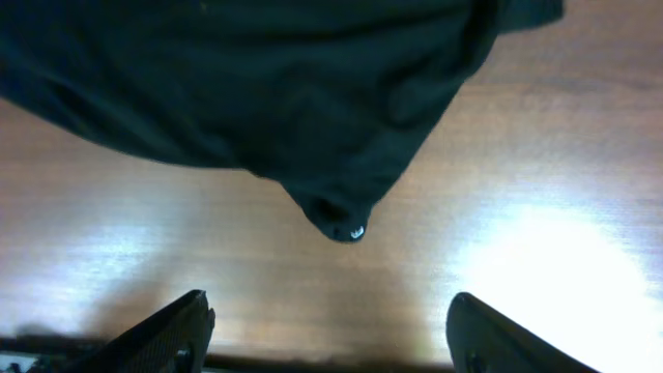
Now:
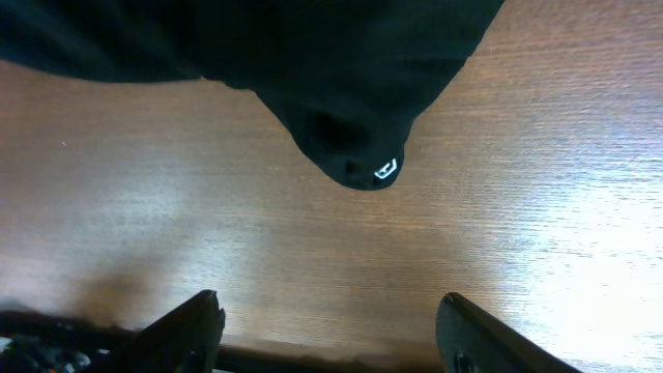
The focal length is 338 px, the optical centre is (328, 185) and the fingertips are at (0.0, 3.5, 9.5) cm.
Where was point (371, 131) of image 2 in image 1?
[350, 211]
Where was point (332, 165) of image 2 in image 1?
[326, 229]
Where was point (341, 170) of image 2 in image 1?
[331, 232]
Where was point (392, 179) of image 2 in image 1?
[360, 238]
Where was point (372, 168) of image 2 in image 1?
[349, 231]
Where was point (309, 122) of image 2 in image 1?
[314, 203]
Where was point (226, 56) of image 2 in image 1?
[258, 162]
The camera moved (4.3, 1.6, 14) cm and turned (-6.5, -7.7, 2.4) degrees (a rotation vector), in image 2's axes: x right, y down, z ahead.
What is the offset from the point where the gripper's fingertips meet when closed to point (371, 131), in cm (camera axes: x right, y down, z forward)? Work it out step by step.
In image 1: (350, 211)
Lens distortion: small
With the camera's turn undone = (350, 211) rotated by (6.5, 7.7, -2.4) degrees = (397, 171)
Shift in y = 171 - 131 = 40 px
Pixels from centre = 171 - 185 = -14 px
Depth = (focal length × move down - pixels from centre × move ahead) / shift = (338 × 1.6 - (-14) × 14) / 40 = (540.8 - (-196)) / 40 = 736.8 / 40 = 18.4 cm
Right of the camera = (x - centre x) × depth / focal length = (371 - 328) × 18.4 / 338 = 2.3 cm
Down from the camera = (y - centre y) × depth / focal length = (131 - 185) × 18.4 / 338 = -2.9 cm
From the fingertips = (right, down, depth) - fingertips = (2.3, -2.9, 18.4) - (0.0, 3.5, 9.5) = (2.3, -6.4, 8.9) cm
Between the fingers? no
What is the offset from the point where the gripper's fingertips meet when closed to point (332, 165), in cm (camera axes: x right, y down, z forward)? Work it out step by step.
In image 1: (326, 229)
Lens distortion: small
With the camera's turn undone = (326, 229) rotated by (6.5, 7.7, -2.4) degrees = (373, 190)
Shift in x = 373 - 332 = 41 px
Pixels from centre = 373 - 328 = 45 px
Depth = (focal length × move right - pixels from centre × move ahead) / shift = (338 × 4.3 - 45 × 14) / 41 = (1453.4 - 630) / 41 = 823.4 / 41 = 20.1 cm
Right of the camera = (x - centre x) × depth / focal length = (332 - 328) × 20.1 / 338 = 0.2 cm
Down from the camera = (y - centre y) × depth / focal length = (165 - 185) × 20.1 / 338 = -1.2 cm
From the fingertips = (right, down, depth) - fingertips = (0.2, -1.2, 20.1) - (0.0, 3.5, 9.5) = (0.2, -4.7, 10.6) cm
Between the fingers? no
